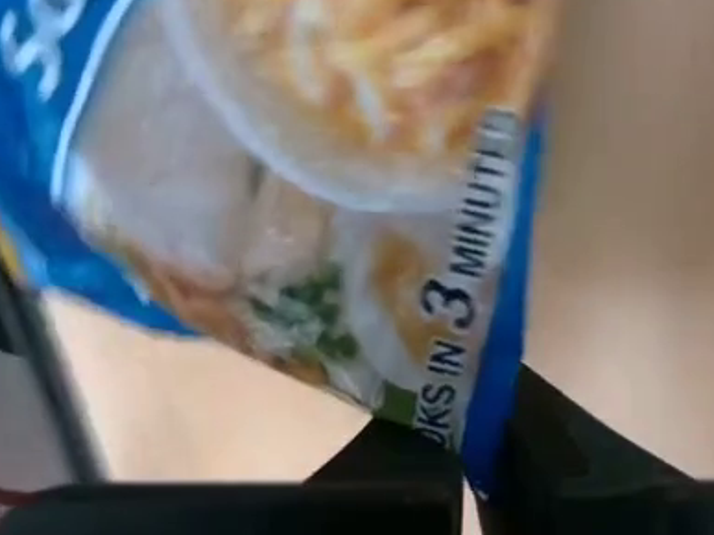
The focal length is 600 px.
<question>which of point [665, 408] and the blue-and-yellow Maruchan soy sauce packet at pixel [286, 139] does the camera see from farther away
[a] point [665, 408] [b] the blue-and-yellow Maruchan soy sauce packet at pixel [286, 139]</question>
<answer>a</answer>
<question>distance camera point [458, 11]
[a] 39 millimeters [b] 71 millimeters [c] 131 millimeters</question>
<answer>b</answer>
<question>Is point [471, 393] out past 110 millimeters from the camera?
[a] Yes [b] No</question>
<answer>b</answer>
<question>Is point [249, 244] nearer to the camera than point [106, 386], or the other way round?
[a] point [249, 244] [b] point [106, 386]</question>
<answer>a</answer>
